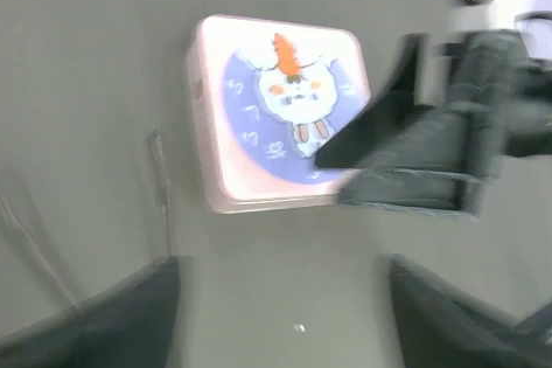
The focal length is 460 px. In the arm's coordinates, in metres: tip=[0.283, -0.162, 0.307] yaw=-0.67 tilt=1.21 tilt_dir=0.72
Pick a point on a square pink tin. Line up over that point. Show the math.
Square pink tin: pixel (276, 87)
Where the gripper would land: (143, 317)
Gap right in the picture ≈ 0.095 m
Gap up in the picture ≈ 0.214 m
Picture right, in the arm's axes = (cos(yaw), sin(yaw)) = (cos(-0.67), sin(-0.67)) = (0.784, -0.621)
Picture up, in the arm's axes = (-sin(yaw), cos(yaw)) = (0.621, 0.784)
Move = gap right × picture right + gap up × picture up = 0.095 × (0.784, -0.621) + 0.214 × (0.621, 0.784) = (0.207, 0.109) m
New position = tip + move = (0.283, -0.162) + (0.207, 0.109) = (0.490, -0.053) m
Length of the move = √(0.207² + 0.109²) = 0.234 m
Already lined up (within 0.02 m)? 0.234 ≥ 0.02, so no
